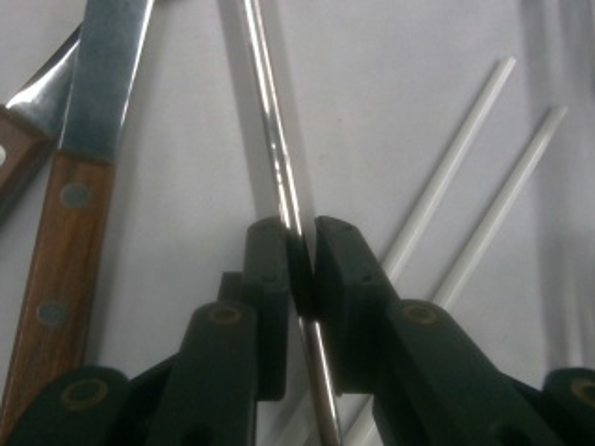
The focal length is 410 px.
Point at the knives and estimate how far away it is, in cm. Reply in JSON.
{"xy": [71, 212], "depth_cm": 9.2}
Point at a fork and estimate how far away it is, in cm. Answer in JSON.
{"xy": [279, 158], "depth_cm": 10.9}
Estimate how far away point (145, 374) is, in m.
0.063
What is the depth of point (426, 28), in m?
0.113
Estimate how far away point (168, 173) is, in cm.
10.6
